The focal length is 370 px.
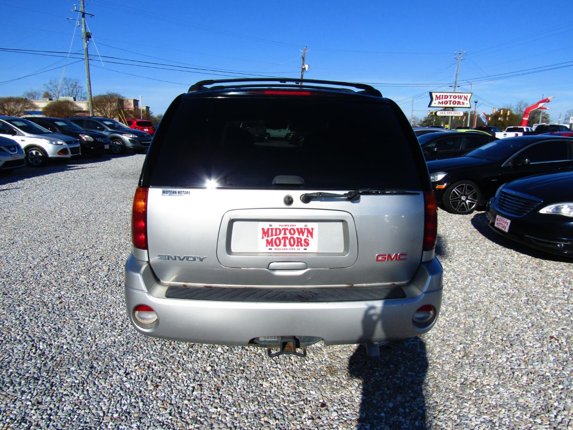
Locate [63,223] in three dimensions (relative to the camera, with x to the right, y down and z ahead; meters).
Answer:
(-3.71, 0.14, 6.19)

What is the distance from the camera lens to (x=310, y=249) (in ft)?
6.82

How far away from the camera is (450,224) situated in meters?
6.54

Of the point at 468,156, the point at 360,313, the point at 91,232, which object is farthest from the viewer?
the point at 468,156

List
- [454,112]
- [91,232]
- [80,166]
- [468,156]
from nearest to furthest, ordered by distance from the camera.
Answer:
1. [91,232]
2. [468,156]
3. [80,166]
4. [454,112]

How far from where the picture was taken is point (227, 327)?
2.01 meters

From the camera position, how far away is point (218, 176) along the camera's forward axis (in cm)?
205

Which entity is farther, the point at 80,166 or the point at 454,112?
the point at 454,112

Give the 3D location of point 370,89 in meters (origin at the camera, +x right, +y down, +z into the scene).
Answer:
(0.61, -0.91, 2.70)

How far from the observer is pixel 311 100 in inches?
90.6

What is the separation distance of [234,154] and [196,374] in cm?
151

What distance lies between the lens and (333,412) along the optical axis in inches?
86.7

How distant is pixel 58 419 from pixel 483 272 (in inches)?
169

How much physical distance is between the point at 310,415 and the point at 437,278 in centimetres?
109

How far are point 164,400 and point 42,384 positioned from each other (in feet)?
2.71

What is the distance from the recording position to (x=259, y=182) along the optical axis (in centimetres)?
204

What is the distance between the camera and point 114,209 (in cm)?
718

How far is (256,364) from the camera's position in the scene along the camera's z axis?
264 cm

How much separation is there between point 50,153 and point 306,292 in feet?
44.5

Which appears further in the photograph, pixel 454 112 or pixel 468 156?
pixel 454 112

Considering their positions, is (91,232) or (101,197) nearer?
(91,232)

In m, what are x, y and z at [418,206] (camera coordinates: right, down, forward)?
(0.76, -0.05, 2.12)

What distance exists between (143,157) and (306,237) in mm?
17650
